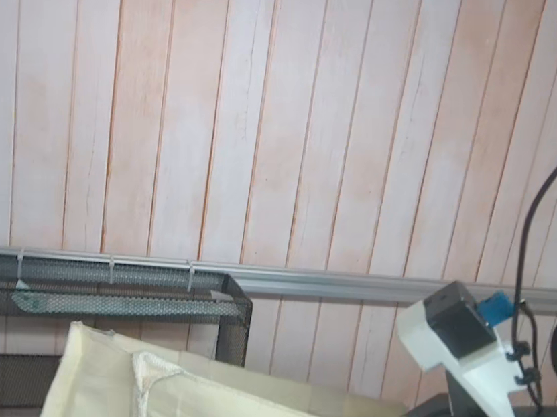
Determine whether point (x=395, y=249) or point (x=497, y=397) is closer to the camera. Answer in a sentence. I'd say point (x=497, y=397).
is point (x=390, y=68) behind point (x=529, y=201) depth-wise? no
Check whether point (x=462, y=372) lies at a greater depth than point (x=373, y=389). no
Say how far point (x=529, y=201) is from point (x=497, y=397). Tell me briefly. Best guess: 24 inches.
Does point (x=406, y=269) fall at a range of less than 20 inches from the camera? no
